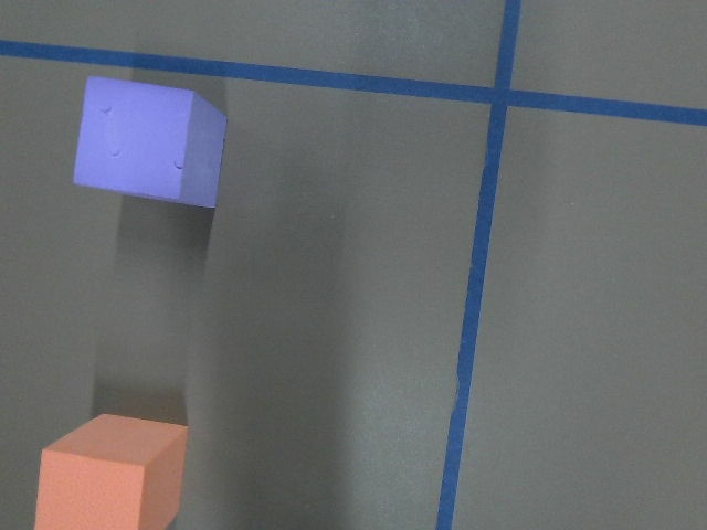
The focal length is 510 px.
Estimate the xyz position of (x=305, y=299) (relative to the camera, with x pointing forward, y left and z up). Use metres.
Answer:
(0.341, 0.032, -0.025)

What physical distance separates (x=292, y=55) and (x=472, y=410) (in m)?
0.263

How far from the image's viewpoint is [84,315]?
1.147 ft

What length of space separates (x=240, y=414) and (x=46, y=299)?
155mm

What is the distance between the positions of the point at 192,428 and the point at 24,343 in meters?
0.132

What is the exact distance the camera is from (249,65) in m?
0.338

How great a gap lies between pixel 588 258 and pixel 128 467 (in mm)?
305

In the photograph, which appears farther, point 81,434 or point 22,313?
point 22,313

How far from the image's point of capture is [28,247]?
13.80 inches

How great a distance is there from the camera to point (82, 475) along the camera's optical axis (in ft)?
0.939

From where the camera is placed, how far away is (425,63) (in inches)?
13.05

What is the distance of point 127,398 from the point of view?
0.350 metres

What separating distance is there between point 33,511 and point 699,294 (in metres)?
0.475

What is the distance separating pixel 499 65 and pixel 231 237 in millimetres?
209

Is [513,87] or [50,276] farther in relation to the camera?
[50,276]

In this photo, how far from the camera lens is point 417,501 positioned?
0.341m

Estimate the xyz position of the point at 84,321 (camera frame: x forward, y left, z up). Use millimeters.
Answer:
(350, 185, -40)

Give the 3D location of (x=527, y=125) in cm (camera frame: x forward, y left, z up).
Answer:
(32.9, -11.2, 8.9)

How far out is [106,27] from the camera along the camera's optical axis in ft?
1.124

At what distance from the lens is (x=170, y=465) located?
1.068 ft

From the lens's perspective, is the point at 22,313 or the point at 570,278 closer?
the point at 570,278
